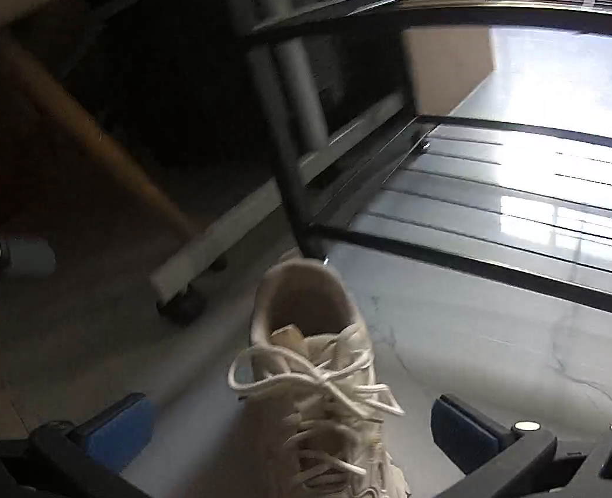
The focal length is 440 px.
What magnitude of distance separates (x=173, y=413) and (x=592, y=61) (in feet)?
3.886

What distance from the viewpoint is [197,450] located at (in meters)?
0.323

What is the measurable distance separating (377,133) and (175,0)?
0.365 meters

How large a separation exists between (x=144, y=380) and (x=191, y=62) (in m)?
0.494

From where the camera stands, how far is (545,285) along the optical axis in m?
0.310

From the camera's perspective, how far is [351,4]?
0.449 m

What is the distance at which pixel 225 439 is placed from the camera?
32.8cm

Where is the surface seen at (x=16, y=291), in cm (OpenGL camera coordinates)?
(-51.8, -6.2, -65.9)

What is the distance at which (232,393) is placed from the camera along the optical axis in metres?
0.366

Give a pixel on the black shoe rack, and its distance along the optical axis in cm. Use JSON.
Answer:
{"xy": [555, 157], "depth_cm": 51.9}

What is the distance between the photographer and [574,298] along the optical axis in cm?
29.5

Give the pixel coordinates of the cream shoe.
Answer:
[319, 382]

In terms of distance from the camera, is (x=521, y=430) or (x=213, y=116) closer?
(x=521, y=430)

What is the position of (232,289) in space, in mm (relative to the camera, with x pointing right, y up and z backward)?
(-83, -45, -487)

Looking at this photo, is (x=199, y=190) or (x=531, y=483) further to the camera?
(x=199, y=190)

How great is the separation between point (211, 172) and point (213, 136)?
6.8cm

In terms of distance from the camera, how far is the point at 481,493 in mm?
61

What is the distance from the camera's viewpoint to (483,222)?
1.491 ft

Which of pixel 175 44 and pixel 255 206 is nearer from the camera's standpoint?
pixel 255 206
